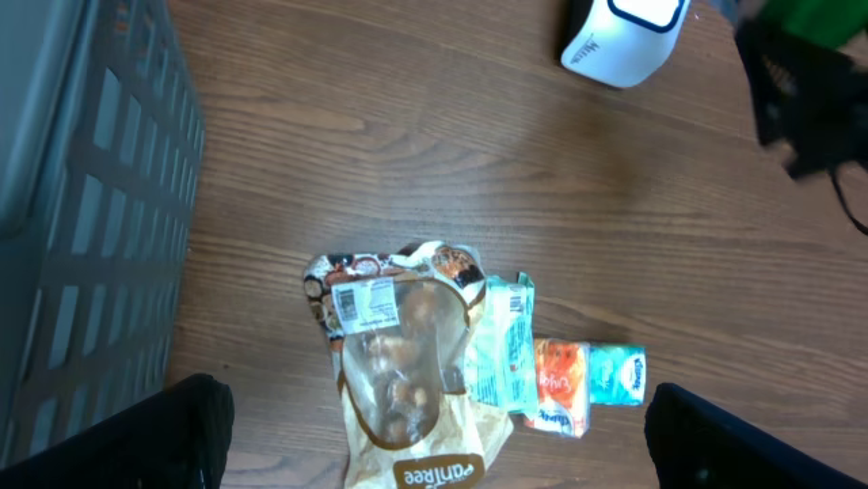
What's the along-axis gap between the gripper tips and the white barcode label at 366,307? Still 21.1 centimetres.
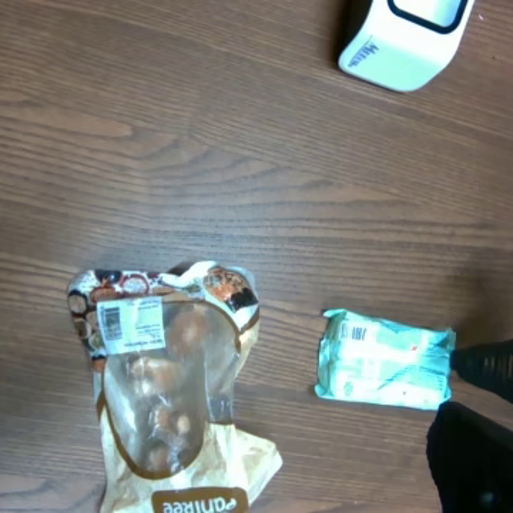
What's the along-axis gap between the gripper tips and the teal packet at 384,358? Still 24.7 centimetres.
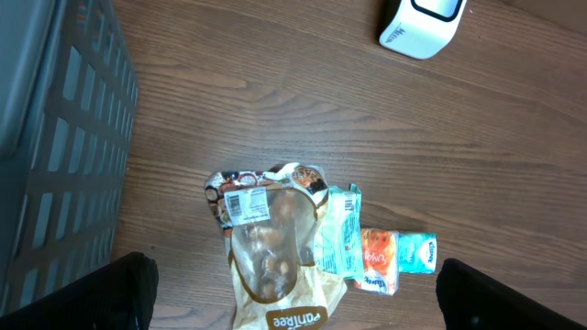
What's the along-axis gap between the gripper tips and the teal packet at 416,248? Still 24.0 centimetres.
